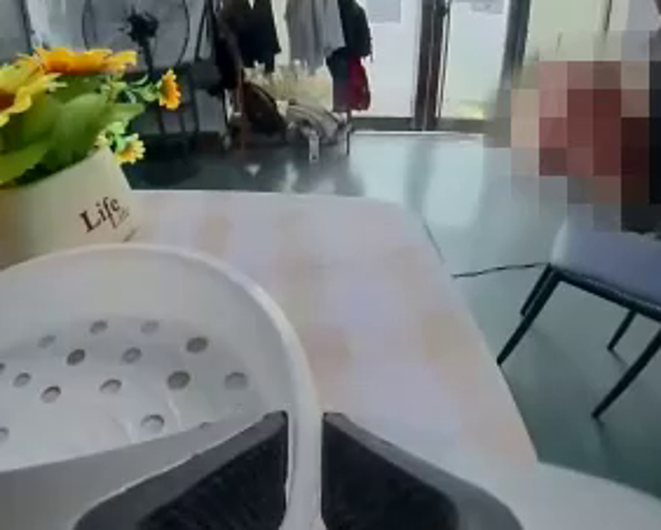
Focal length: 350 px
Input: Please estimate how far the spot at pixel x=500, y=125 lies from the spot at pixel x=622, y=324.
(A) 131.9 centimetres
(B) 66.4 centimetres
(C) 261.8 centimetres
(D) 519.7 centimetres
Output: (C)
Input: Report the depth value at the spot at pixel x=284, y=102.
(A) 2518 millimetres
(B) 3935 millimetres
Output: (A)
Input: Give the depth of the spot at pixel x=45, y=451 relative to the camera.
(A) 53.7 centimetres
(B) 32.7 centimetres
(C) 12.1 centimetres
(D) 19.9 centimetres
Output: (C)
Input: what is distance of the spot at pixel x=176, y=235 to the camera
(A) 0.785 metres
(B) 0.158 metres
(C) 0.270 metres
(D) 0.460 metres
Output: (C)
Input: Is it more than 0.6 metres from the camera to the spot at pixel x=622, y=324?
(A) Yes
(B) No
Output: (A)
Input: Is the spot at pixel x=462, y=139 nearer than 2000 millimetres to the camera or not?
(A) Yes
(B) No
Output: (B)
